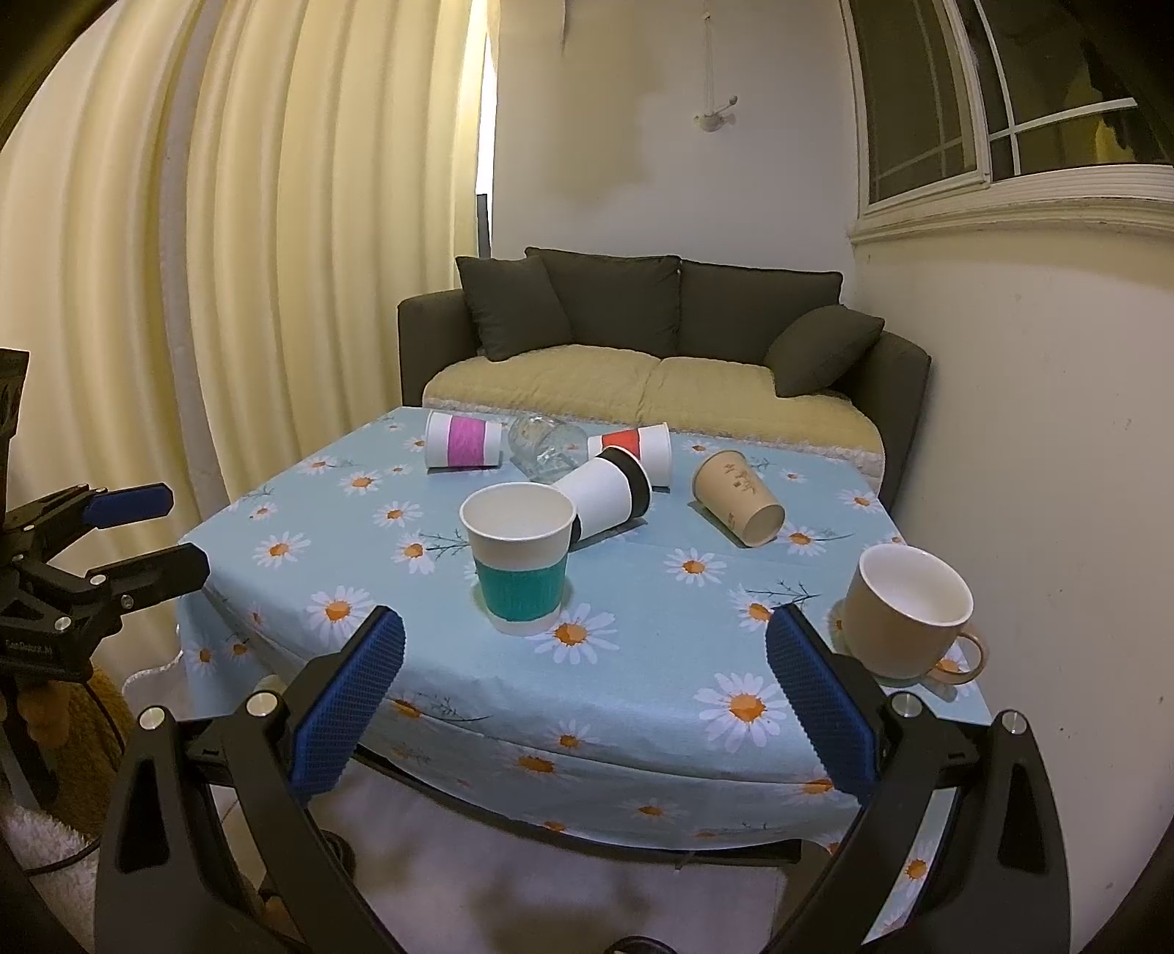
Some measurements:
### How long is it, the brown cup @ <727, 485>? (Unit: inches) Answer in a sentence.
The physical length of the brown cup @ <727, 485> comes to roughly 4.0 in.

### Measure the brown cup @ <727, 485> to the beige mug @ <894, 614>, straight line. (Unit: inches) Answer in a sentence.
The brown cup @ <727, 485> and the beige mug @ <894, 614> sit about 8.5 in from each other.

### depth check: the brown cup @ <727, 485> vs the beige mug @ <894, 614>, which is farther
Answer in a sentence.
Ranking the brown cup @ <727, 485> and the beige mug @ <894, 614> by depth, the farther comes out as the brown cup.

